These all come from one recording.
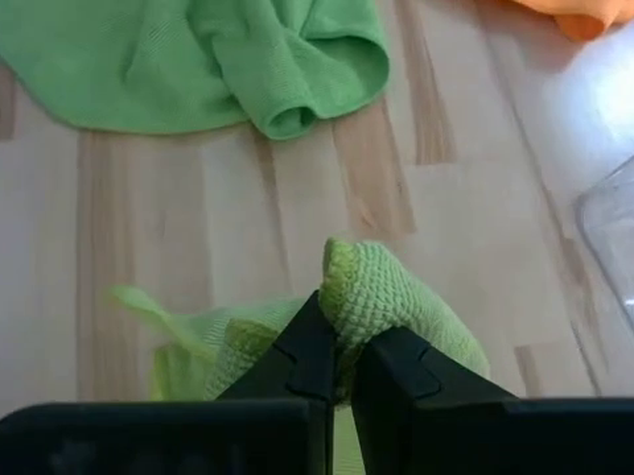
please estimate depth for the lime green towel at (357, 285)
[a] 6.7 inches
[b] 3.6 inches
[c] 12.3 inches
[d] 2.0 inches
b
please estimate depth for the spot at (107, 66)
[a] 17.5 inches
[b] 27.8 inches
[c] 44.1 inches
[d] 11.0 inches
d
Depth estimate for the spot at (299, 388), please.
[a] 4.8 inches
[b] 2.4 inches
b
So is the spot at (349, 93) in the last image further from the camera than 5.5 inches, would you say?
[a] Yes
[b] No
a
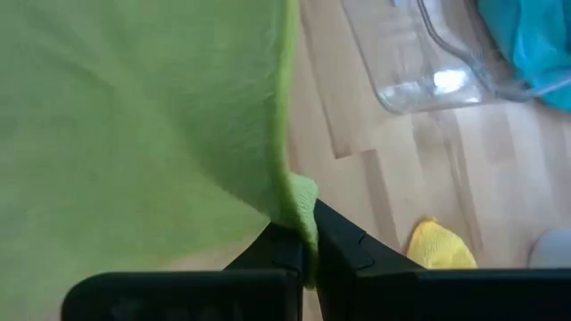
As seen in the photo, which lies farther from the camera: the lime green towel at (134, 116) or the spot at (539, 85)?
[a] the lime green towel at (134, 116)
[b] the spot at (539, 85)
b
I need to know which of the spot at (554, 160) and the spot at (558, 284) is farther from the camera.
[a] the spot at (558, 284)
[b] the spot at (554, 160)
b
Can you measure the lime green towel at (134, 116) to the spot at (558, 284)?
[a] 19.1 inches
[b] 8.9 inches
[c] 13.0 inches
b
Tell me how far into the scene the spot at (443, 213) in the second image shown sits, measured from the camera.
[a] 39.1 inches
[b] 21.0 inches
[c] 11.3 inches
c
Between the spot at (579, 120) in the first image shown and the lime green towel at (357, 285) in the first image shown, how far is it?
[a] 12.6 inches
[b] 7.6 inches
a
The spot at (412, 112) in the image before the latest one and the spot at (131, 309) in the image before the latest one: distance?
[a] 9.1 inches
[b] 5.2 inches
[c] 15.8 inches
a
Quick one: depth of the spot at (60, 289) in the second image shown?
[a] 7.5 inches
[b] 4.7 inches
a
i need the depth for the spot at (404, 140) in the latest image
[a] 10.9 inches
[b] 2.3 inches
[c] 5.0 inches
a
